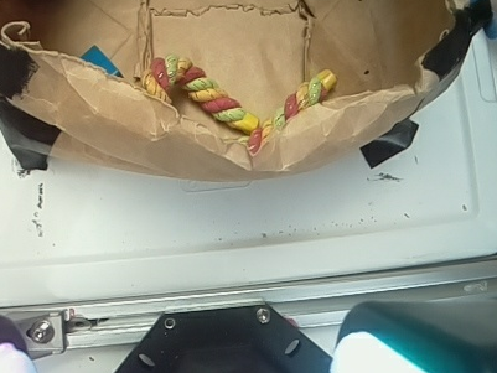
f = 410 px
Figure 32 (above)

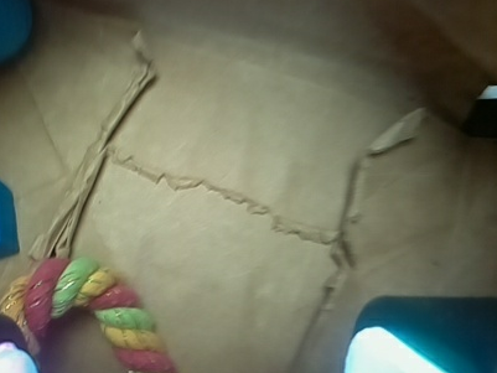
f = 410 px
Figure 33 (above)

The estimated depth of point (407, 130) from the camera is 7.0 inches.
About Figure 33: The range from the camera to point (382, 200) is 7.2 inches.
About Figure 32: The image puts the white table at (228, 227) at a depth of 10.6 inches.
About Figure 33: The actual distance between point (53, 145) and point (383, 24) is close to 5.8 inches.
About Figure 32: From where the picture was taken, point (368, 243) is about 11.1 inches away.
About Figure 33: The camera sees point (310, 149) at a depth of 7.2 inches.
